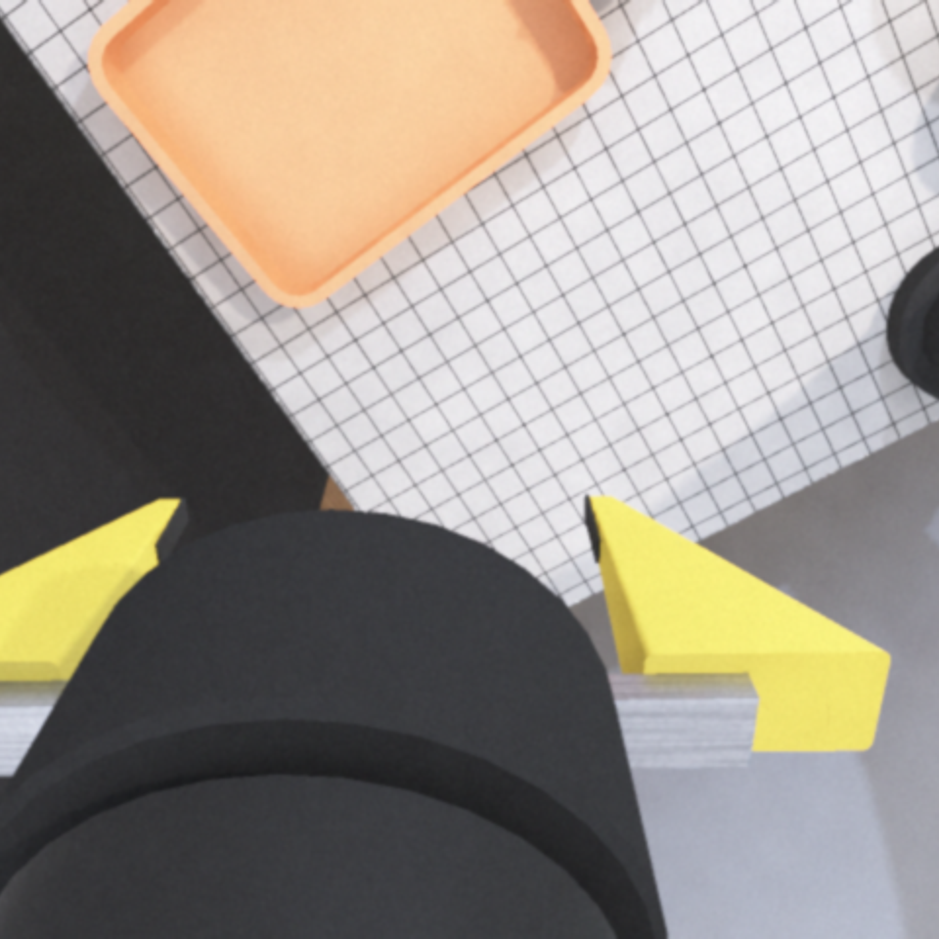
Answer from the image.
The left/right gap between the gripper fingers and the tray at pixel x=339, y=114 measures 45 millimetres to the left.
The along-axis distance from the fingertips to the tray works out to 346 millimetres.
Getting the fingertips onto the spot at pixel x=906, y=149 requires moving 238 millimetres to the right, 19 millimetres up and 352 millimetres forward.
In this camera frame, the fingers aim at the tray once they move up.
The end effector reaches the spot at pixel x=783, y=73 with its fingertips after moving 171 millimetres to the right, 54 millimetres up and 352 millimetres forward.
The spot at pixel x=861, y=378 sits 433 millimetres from the gripper's fingertips.
